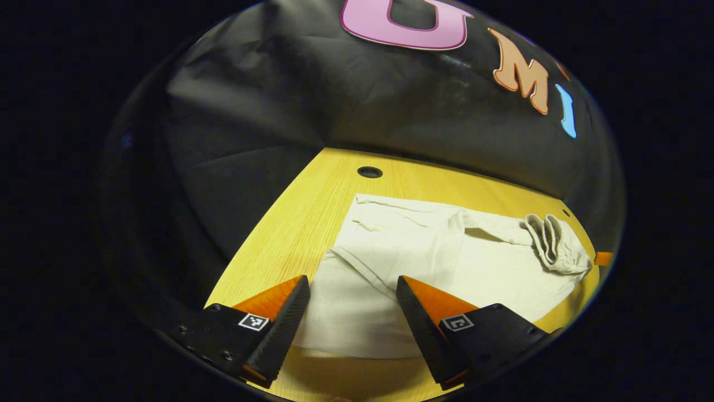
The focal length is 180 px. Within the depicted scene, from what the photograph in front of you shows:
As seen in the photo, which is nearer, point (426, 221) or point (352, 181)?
point (426, 221)

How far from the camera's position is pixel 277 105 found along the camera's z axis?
350 millimetres

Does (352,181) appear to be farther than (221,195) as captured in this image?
No

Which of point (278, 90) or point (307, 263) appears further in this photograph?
point (278, 90)

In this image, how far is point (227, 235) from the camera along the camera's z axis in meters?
0.503

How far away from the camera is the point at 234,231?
0.511 meters

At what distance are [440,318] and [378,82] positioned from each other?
0.462 meters

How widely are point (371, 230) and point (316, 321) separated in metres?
0.149

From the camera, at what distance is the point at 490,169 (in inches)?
17.97

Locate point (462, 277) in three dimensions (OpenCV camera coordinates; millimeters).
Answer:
(123, 97, 165)

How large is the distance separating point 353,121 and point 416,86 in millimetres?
193

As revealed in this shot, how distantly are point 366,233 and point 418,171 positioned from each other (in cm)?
29.8

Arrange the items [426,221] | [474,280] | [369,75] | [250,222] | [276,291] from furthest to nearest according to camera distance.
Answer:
[250,222] > [369,75] > [426,221] > [474,280] > [276,291]

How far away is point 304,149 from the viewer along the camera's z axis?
47.1 centimetres

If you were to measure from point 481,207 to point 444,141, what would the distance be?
0.228 meters

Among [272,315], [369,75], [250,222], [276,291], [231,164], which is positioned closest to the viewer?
[272,315]

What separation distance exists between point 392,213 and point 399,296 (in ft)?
0.506

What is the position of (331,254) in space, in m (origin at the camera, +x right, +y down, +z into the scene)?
(-0.027, 0.063, 0.189)

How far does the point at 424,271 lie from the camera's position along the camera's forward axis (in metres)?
0.175

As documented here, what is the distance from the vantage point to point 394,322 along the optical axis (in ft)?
0.399

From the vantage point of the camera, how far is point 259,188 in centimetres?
48.6

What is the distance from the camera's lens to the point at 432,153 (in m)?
0.460

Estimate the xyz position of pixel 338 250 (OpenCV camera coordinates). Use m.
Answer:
(-0.020, 0.058, 0.191)
